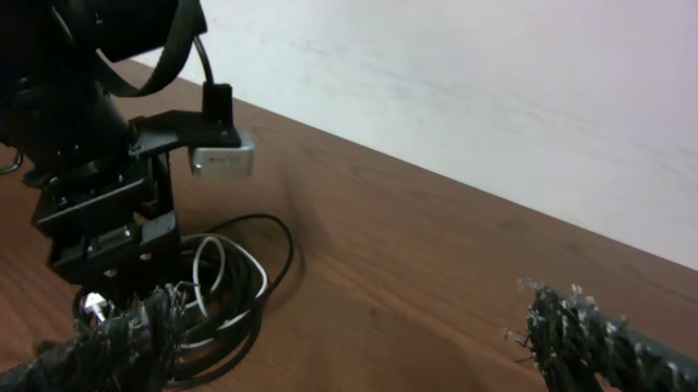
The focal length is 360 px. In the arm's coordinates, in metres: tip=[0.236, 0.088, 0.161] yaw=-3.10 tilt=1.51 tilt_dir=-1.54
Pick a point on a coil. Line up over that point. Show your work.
Coil: at (235, 285)
Where the gripper would land: below the image
Error right in the image ~ -0.068 m
Error up in the image ~ 0.159 m
Image right, in the arm's axes = (cos(yaw), sin(yaw)) = (cos(-3.10), sin(-3.10)) = (-0.999, -0.042)
Image up, in the arm's axes = (-sin(yaw), cos(yaw)) = (0.042, -0.999)
Move = error right * image right + error up * image up = -0.068 * (-0.999, -0.042) + 0.159 * (0.042, -0.999) = (0.075, -0.156) m
Goal = tip + move = (0.236, 0.088) + (0.075, -0.156) = (0.311, -0.068) m
Distance to move = sqrt(0.075**2 + (-0.156)**2) = 0.173 m
Lined up already (within 0.02 m)? 0.173 >= 0.02, so no
